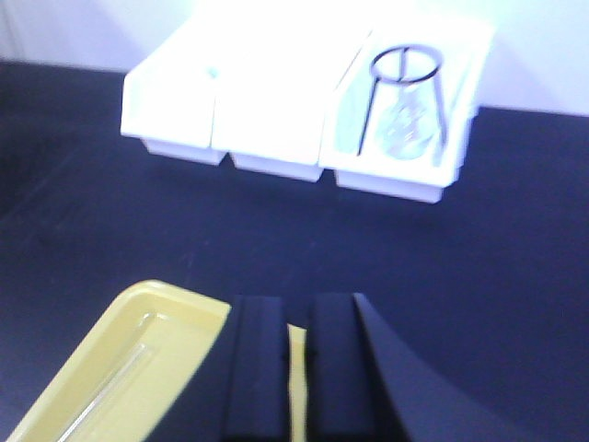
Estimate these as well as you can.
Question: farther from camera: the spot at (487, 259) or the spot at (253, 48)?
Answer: The spot at (253, 48).

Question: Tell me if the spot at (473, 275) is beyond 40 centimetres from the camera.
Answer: Yes.

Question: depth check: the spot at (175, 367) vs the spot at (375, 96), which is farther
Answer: The spot at (375, 96).

